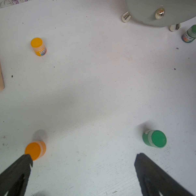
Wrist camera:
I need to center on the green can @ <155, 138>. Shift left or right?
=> Hmm, right.
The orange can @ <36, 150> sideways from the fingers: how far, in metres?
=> Approximately 0.094 metres left.
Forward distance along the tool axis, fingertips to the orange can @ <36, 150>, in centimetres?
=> 8.7 centimetres.
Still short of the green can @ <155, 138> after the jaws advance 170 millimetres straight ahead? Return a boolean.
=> False
